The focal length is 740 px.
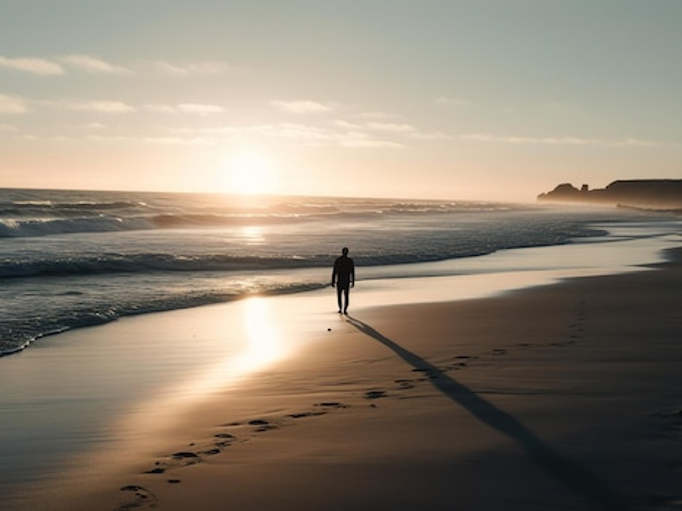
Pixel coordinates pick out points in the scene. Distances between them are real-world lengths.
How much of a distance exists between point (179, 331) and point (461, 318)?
579 cm

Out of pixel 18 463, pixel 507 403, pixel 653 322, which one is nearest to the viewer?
pixel 18 463

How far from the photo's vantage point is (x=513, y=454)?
6374 millimetres

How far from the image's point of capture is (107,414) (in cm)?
808

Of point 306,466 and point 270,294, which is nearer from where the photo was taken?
point 306,466

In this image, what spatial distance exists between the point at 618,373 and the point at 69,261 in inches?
872

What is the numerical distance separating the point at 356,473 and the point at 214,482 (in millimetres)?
1133

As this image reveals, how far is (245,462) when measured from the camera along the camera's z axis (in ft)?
20.7

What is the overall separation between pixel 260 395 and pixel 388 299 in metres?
10.7

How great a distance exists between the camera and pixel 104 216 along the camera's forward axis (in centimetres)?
6669

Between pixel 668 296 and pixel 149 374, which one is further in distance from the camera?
pixel 668 296

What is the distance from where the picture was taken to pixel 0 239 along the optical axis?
42.9 metres

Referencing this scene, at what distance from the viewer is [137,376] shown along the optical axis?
396 inches

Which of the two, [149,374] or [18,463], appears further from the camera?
[149,374]

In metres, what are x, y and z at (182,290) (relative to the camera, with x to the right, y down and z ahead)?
(-4.48, 0.99, 20.63)

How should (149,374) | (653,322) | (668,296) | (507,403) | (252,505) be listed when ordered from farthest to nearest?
(668,296) > (653,322) > (149,374) > (507,403) > (252,505)

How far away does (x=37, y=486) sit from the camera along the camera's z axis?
19.1 ft

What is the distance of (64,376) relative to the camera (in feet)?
32.7

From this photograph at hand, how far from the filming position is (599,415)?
24.5 feet

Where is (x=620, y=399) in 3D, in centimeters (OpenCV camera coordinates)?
(301, 156, 810)

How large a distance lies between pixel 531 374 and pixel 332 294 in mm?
11129

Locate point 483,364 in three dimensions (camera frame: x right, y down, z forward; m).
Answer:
(1.99, 1.54, 10.45)

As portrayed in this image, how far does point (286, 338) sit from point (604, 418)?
6.90m
